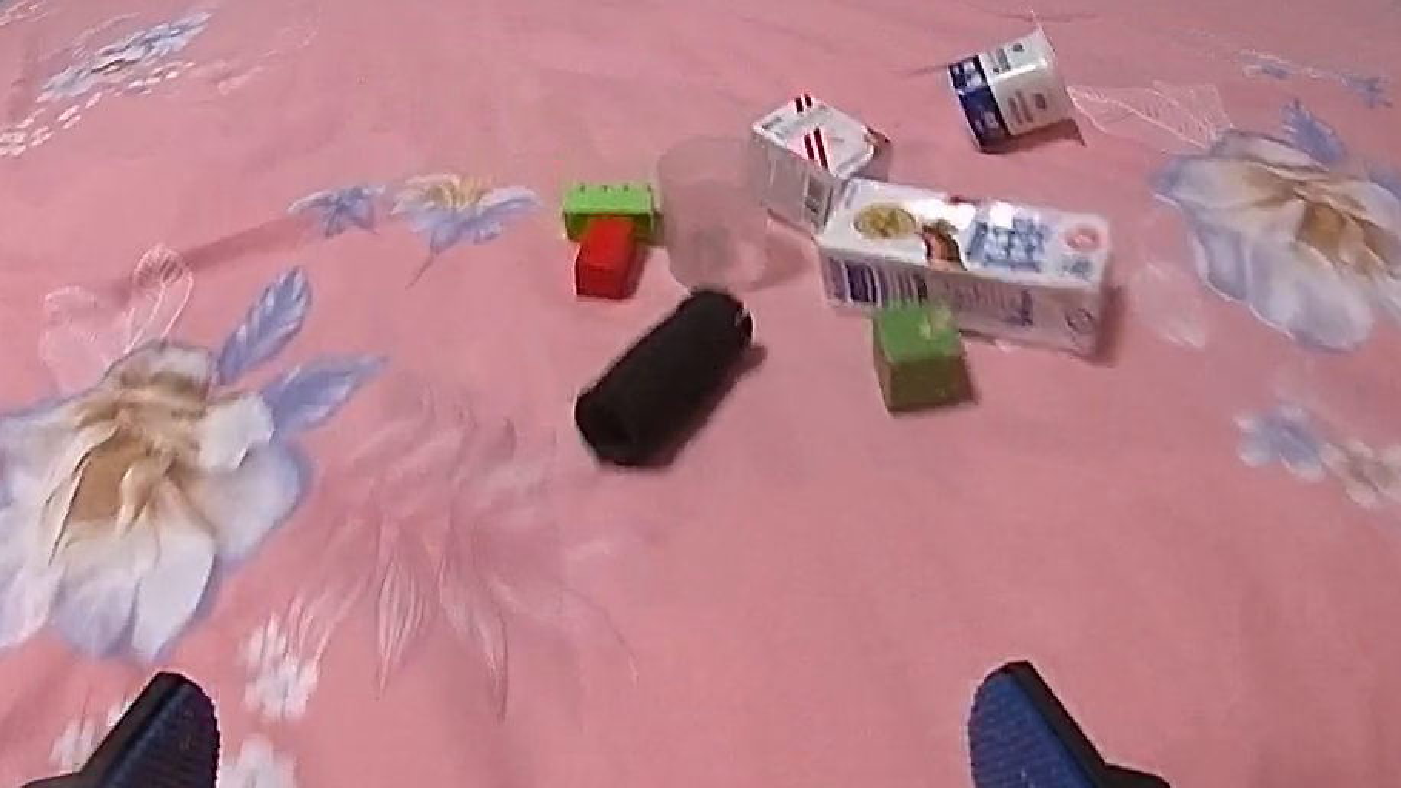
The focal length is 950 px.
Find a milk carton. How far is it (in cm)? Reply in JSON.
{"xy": [969, 260], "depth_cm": 34.7}
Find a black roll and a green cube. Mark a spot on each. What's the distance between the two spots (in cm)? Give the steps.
Black roll: at (664, 377), depth ~ 34.3 cm
Green cube: at (918, 353), depth ~ 33.0 cm
Difference across the image ~ 9.3 cm
Depth difference = 34.3 - 33.0 = 1.3 cm
Distance = sqrt(difference across the image**2 + depth difference**2) = sqrt(9.3**2 + 1.3**2) = 9.4 cm
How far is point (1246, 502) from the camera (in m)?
0.258
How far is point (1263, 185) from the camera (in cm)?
40.4
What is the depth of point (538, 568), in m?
0.308
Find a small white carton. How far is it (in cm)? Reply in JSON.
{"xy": [815, 153], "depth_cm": 40.9}
